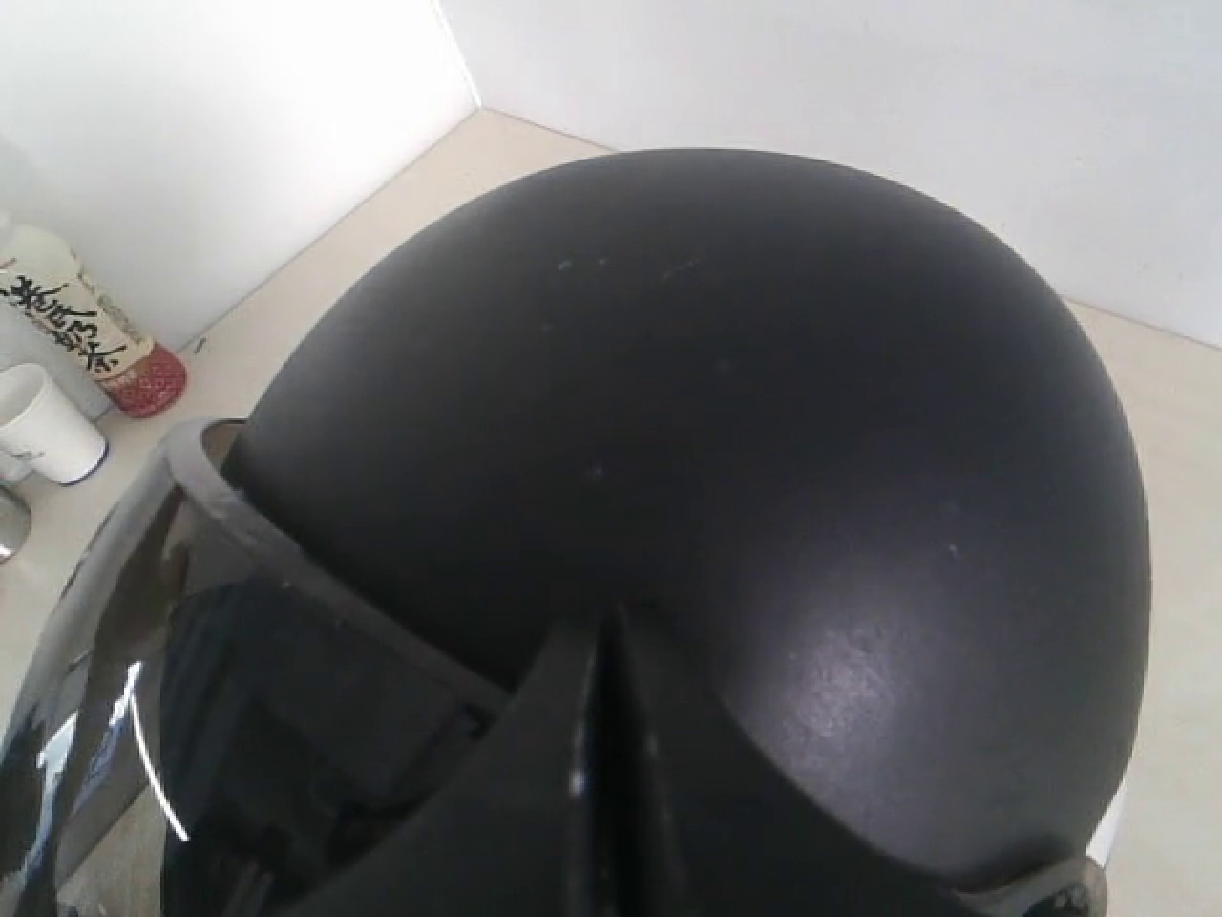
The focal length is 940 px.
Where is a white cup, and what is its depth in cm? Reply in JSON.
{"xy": [48, 434], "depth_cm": 80.5}
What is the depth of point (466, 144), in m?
1.033
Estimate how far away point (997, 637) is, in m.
0.142
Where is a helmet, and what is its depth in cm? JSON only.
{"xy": [673, 553], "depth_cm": 13.4}
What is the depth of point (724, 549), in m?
0.135
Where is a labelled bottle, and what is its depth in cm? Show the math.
Location: (48, 287)
Opposite edges: (55, 342), (101, 291)
Apparent size = sqrt((101 - 55)^2 + (342 - 291)^2) = 69 px
Real size ≈ 5.7 cm
Distance = focal length * real size / apparent size = 940 * 5.7 / 69 = 77.7 cm
